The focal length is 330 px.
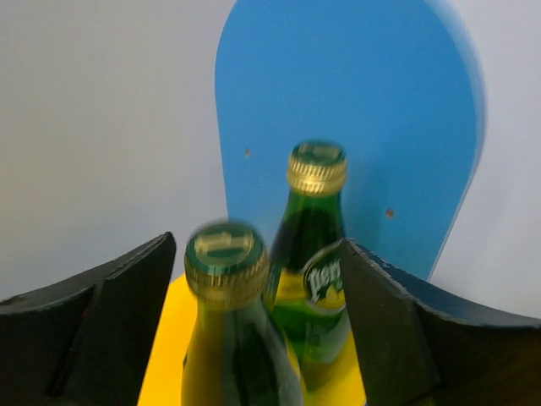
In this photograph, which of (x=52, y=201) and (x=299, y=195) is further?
(x=52, y=201)

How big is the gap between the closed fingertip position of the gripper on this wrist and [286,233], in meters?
0.031

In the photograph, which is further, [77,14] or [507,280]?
[507,280]

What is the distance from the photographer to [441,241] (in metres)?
0.204

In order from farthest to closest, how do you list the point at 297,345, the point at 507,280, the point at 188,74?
the point at 507,280 > the point at 188,74 > the point at 297,345

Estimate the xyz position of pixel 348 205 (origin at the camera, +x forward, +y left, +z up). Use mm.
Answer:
(237, -57, 0)

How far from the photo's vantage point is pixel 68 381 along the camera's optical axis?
0.243 ft

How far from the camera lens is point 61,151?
12.20 inches

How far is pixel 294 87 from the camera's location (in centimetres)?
21.8

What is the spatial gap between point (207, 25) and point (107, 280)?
359mm

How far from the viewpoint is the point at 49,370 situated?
0.222ft

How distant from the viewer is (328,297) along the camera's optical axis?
178 mm

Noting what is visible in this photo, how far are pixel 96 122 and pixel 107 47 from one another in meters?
0.070

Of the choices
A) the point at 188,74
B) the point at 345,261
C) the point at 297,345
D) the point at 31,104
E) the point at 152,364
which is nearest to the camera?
the point at 345,261

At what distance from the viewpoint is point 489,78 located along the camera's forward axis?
0.468 m

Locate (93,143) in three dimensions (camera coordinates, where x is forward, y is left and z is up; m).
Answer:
(0.329, 0.176, 0.062)

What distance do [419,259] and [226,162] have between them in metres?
0.182

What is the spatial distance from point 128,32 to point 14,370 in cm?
33.1

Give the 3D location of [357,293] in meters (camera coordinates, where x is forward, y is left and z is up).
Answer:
(0.124, -0.033, -0.033)

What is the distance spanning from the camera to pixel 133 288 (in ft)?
0.352

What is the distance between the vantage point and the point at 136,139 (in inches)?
14.25

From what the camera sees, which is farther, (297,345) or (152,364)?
(152,364)

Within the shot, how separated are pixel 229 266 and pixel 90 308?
0.037 meters

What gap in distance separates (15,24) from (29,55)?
0.84 inches

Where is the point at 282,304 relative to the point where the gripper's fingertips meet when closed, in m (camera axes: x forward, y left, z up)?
(0.038, -0.014, -0.038)

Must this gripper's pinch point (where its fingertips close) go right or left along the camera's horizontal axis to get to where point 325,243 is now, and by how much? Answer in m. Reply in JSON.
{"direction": "right", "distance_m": 0.035}

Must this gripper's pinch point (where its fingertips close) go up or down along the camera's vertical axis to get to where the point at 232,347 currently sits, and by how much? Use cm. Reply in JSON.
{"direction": "down", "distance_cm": 3.1}
